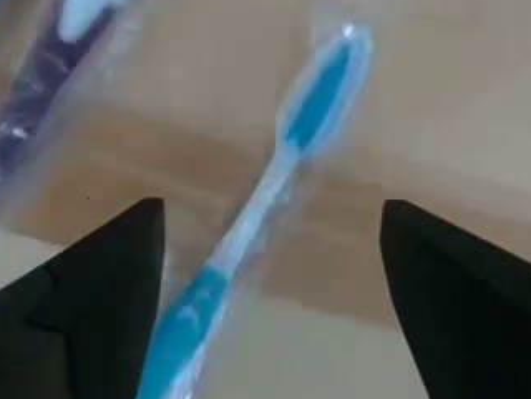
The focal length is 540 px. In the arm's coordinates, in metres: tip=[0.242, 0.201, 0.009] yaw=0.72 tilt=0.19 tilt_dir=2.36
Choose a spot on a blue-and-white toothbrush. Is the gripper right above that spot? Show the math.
Blue-and-white toothbrush: pixel (277, 178)
Where the gripper would land: (268, 192)
Gap right in the picture ≈ 0.002 m
Gap up in the picture ≈ 0.004 m
Picture right, in the arm's axes = (cos(yaw), sin(yaw)) = (cos(0.72), sin(0.72)) = (0.752, 0.659)
Picture up, in the arm's axes = (-sin(yaw), cos(yaw)) = (-0.659, 0.752)
Move = gap right × picture right + gap up × picture up = 0.002 × (0.752, 0.659) + 0.004 × (-0.659, 0.752) = (-0.001, 0.004) m
Goal = tip + move = (0.242, 0.201) + (-0.001, 0.004) = (0.241, 0.205) m
Length of the move = √((-0.001)² + 0.004²) = 0.004 m
Lined up (within 0.02 m)? 0.004 < 0.02, so yes
